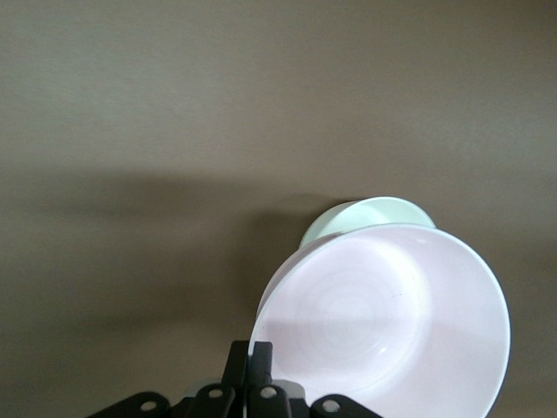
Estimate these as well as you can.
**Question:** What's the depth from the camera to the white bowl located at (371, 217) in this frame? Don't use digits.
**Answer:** Thirty centimetres

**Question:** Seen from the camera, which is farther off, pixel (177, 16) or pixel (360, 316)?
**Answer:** Pixel (177, 16)

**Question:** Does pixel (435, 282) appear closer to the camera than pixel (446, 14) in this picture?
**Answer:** Yes

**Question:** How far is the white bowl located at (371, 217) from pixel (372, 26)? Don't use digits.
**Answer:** Fifteen centimetres

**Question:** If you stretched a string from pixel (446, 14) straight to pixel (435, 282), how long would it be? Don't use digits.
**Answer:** Twenty-three centimetres

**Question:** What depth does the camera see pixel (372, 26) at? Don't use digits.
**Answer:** Twenty-nine centimetres

